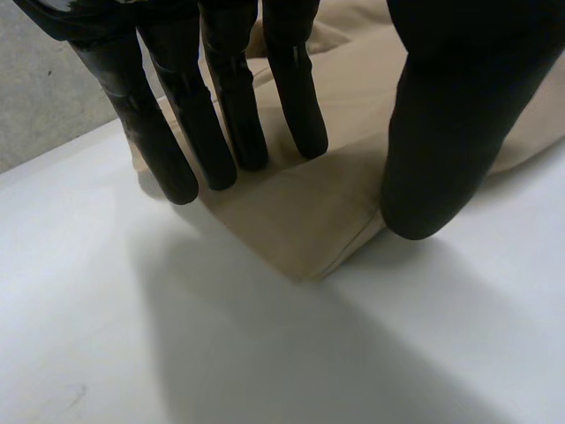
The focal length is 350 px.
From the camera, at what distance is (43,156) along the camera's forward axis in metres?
0.524

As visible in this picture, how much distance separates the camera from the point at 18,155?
0.538 metres

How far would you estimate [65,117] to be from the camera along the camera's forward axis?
554 mm

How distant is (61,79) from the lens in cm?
53.6

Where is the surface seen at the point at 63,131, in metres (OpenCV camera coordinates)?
(-0.358, -0.136, 0.559)

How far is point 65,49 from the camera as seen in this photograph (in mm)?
527

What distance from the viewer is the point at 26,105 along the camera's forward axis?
0.523 meters

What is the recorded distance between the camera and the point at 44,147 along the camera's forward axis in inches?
21.70

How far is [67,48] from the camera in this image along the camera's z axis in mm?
528

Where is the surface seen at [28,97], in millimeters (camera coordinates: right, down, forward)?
(-387, -178, 522)

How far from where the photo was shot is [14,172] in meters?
0.494
